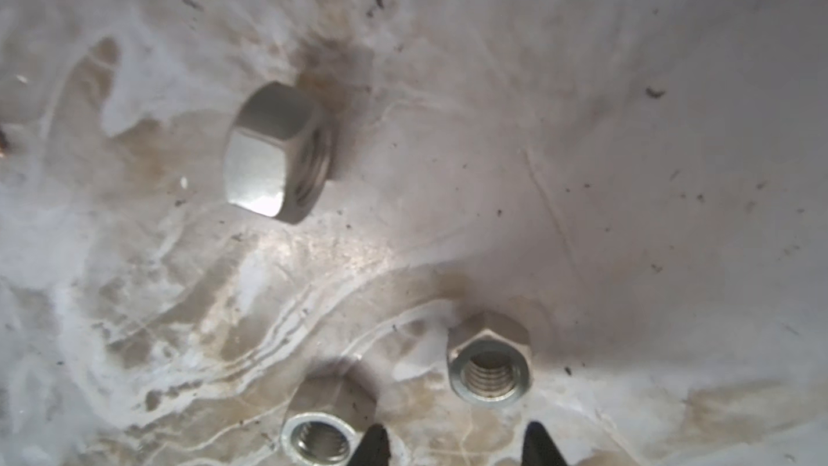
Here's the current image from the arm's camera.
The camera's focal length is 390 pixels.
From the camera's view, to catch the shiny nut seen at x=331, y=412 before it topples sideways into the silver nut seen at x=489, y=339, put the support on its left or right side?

right

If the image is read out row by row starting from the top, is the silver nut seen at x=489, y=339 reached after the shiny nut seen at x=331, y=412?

no

